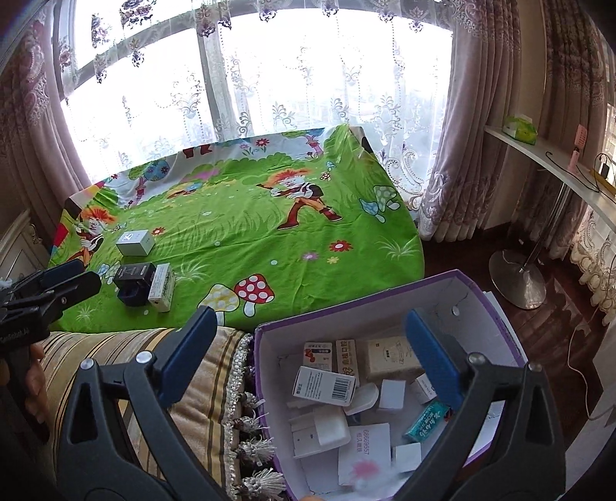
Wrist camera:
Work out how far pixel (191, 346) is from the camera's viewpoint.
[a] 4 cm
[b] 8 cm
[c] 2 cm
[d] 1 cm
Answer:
b
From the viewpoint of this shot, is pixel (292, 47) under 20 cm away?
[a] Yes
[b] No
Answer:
b
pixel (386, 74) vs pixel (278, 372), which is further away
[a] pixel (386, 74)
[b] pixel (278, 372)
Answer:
a
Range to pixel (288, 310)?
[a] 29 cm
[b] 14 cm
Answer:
a
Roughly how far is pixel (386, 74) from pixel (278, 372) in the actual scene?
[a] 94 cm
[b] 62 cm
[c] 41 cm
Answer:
a
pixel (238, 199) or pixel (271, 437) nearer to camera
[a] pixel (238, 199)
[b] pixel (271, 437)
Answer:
b
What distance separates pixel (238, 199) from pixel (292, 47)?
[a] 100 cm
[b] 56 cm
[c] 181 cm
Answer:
b
